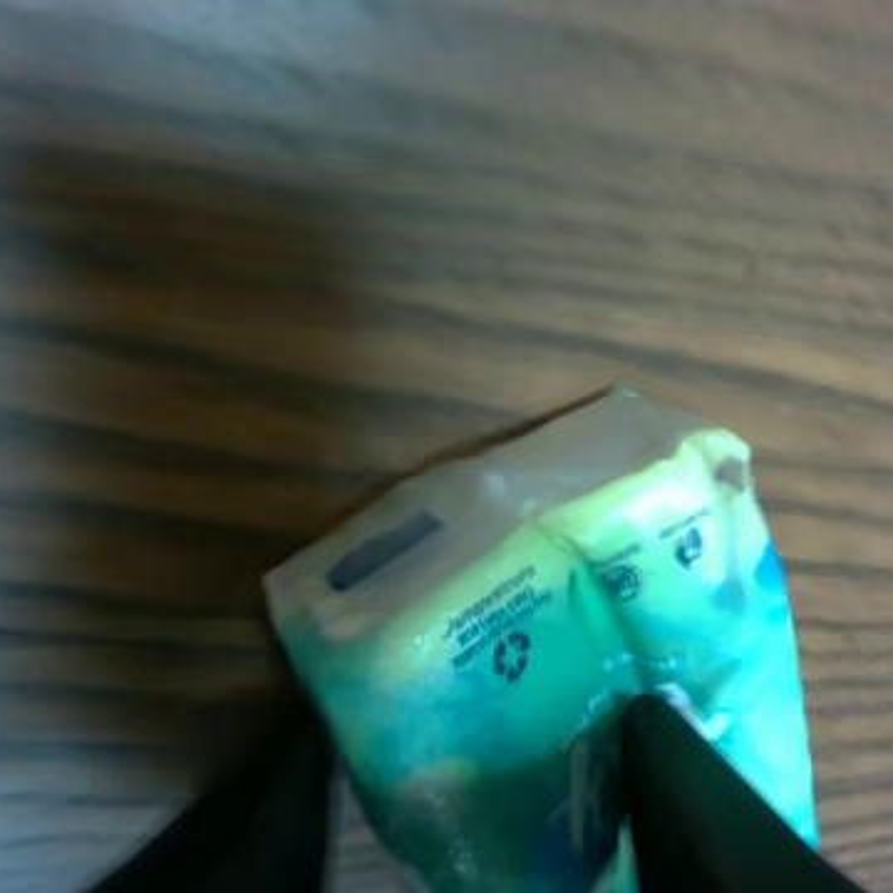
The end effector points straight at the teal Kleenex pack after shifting 0.6 cm right and 2.4 cm up.
